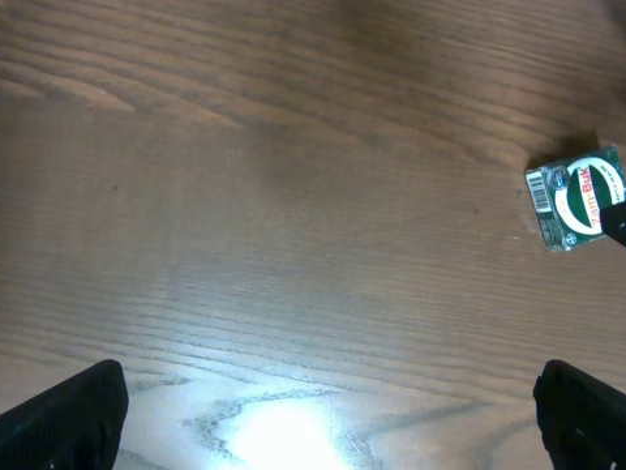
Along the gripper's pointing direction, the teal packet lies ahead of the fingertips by 223 millimeters.
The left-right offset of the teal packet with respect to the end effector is 180 millimeters right.
